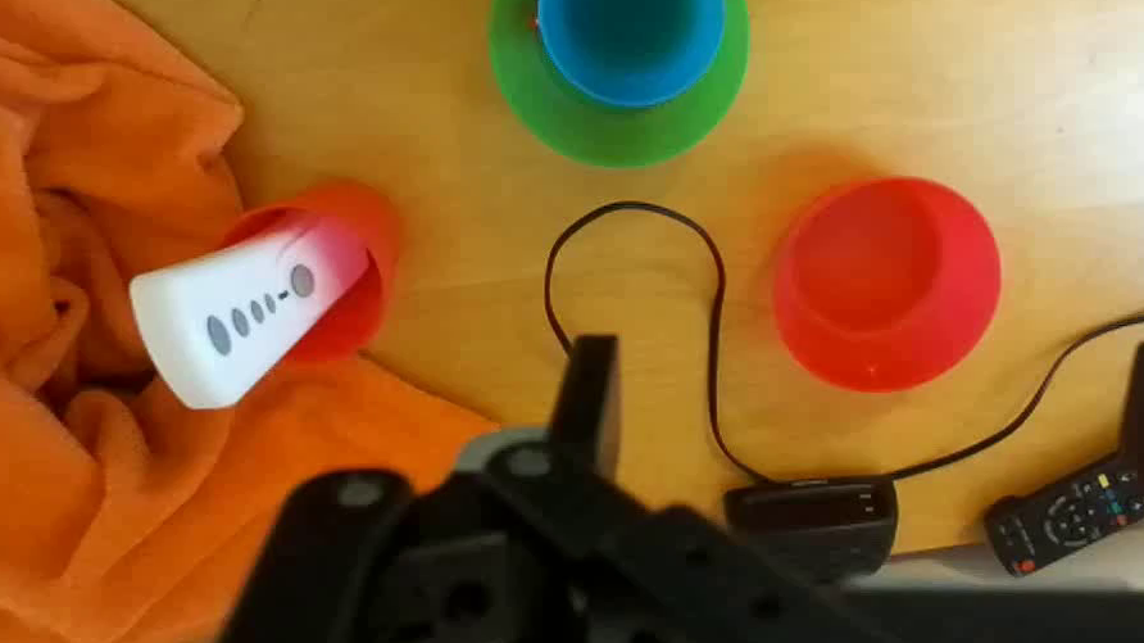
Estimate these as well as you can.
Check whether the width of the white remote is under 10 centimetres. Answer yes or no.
Yes
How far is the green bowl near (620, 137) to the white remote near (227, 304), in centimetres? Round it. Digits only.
19
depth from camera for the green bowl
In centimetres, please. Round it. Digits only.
47
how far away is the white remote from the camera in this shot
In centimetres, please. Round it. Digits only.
38
